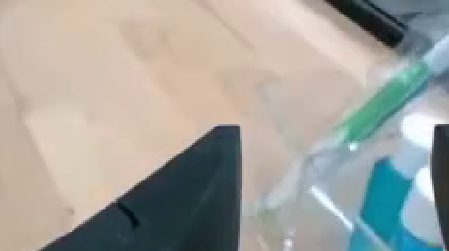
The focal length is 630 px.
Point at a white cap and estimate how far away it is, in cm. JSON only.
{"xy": [417, 126], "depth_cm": 27.1}
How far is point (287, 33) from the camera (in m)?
0.537
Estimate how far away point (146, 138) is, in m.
0.388
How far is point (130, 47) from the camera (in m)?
0.479
